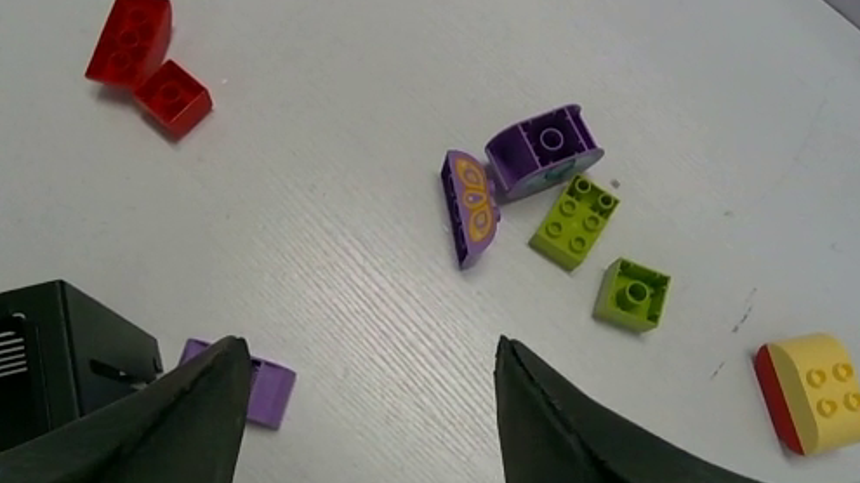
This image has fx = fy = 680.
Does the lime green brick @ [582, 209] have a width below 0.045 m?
yes
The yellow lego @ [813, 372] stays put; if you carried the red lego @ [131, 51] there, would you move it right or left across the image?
right
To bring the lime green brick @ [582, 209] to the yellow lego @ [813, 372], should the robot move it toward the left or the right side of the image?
right
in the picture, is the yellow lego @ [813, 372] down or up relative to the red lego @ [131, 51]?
down
